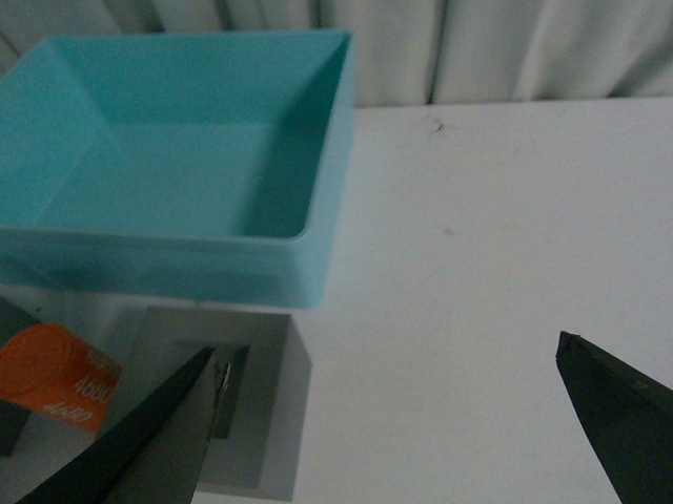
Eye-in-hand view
<question>which direction in depth does the box at (174, 163) travel to get to the orange cylinder: farther from the camera or closer to it?</question>
<answer>Closer</answer>
<question>Would the box at (174, 163) need to move right or left in this photo to end up aligned with the gripper?</question>
<answer>Right</answer>
<question>To be placed on the orange cylinder, does the box at (174, 163) have to go down or up in the frame?</question>
<answer>Down</answer>
<question>If we want the gripper farther from the orange cylinder, do we nudge it right or left?</question>
<answer>Right</answer>
